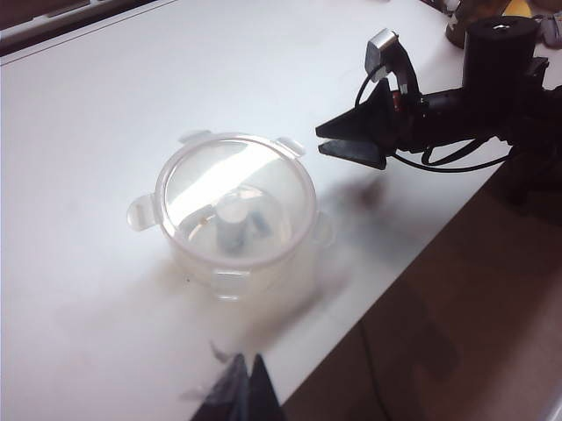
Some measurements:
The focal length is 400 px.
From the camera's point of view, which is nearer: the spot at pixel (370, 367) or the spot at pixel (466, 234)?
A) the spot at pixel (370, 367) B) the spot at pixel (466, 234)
A) the spot at pixel (370, 367)
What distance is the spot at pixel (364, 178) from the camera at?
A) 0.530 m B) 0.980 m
A) 0.530 m
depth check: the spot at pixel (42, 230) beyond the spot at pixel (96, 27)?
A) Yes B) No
B) No
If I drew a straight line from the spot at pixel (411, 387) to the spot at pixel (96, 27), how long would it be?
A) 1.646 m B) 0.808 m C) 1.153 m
C) 1.153 m
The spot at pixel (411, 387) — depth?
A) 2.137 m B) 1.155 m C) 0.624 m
B) 1.155 m
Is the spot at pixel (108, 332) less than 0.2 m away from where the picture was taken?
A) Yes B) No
B) No
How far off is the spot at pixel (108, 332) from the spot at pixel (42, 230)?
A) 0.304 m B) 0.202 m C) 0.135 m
C) 0.135 m
